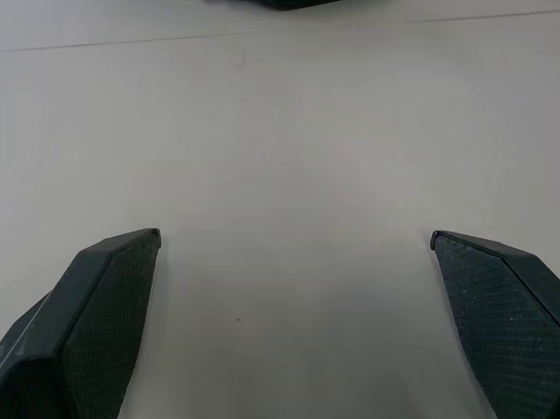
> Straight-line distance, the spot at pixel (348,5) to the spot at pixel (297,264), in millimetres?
I get 165 millimetres.
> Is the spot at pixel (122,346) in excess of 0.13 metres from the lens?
no
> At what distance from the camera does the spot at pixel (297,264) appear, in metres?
The depth is 0.104 metres.
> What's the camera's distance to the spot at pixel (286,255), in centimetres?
It's about 10.5 centimetres away.
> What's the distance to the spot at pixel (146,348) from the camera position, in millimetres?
Approximately 90 millimetres.
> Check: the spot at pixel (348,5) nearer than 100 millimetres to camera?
no
